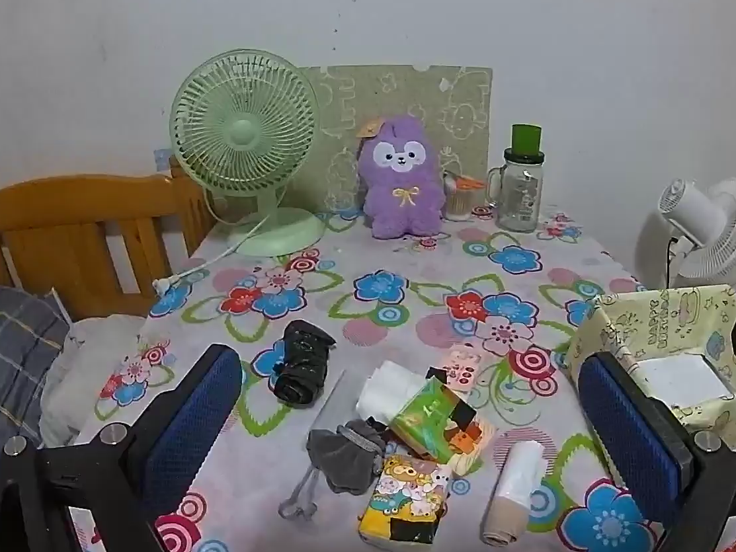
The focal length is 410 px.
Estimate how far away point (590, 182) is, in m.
0.846
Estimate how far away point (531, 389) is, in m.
0.372
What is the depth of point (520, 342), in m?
0.437
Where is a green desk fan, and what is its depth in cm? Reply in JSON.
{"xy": [243, 123], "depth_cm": 49.2}
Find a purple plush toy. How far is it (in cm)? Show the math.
Pixel: (397, 162)
Edges: (364, 182), (440, 172)
Span in the image = √((440 - 364)² + (182 - 172)²) = 77 px
Actual span ≈ 13.2 cm
Depth = focal length · actual span / span in the image = 410 · 13.2 / 77 = 70.3 cm
